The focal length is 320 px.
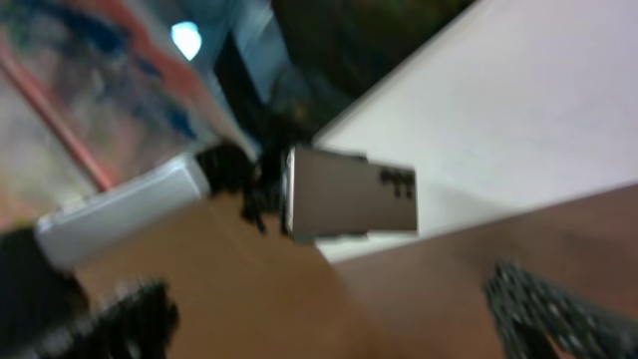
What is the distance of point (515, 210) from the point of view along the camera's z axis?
633 millimetres

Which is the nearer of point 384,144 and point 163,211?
point 163,211

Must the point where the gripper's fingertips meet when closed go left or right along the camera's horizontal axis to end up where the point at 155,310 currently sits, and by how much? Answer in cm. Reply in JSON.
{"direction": "left", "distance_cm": 4.5}

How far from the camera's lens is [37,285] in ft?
0.99

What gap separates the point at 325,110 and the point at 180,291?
2.207 ft

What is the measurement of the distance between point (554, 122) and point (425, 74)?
9.12 inches

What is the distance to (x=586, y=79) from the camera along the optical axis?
1.522ft

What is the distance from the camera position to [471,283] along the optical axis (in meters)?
0.54

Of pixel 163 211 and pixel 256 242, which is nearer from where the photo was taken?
pixel 163 211

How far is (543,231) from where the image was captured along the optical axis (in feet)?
1.75

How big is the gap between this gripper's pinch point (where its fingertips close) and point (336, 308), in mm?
743

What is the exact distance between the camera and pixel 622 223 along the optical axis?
0.44m

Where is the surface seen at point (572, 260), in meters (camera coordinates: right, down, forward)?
(0.353, 0.114, 0.441)

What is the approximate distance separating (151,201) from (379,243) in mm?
723

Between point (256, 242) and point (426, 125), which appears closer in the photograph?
point (426, 125)

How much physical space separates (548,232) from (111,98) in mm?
1248

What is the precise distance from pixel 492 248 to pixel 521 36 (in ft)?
1.17

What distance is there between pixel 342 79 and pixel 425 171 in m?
0.31

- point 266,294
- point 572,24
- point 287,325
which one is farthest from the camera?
point 266,294

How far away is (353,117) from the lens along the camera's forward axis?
0.79 meters

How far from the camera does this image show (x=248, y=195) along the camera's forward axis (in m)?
0.44

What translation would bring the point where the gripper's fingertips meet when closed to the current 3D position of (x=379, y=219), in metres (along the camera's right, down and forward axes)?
(0.066, 0.009, 0.244)

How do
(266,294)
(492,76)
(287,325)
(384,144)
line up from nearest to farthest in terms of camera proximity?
(492,76), (384,144), (287,325), (266,294)

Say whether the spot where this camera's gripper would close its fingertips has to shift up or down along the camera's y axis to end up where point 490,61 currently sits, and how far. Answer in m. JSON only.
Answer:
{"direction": "up", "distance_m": 0.229}

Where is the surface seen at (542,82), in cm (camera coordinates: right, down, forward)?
(35.4, -15.0, 50.0)

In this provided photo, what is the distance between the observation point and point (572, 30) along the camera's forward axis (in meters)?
0.45

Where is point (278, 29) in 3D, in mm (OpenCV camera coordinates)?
(-102, -406, 880)
